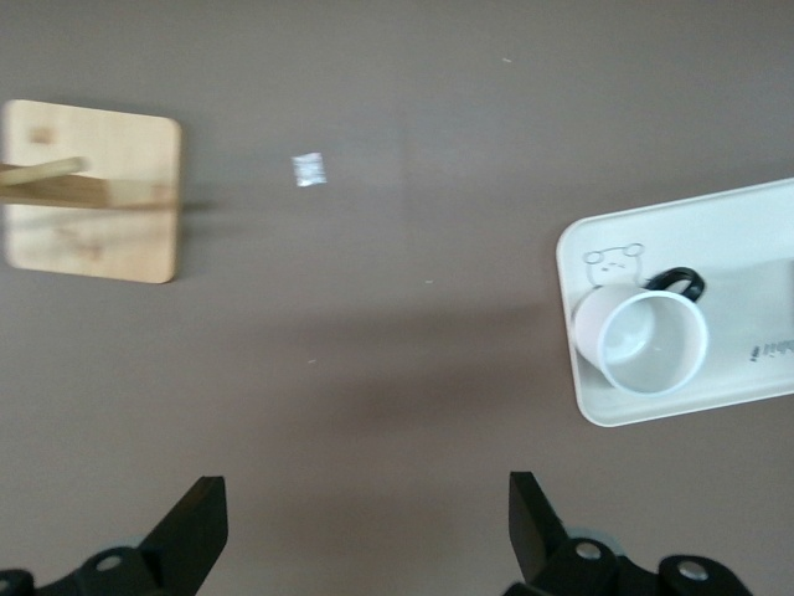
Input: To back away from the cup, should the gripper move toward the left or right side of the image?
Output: left
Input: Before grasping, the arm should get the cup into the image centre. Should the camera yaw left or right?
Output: right
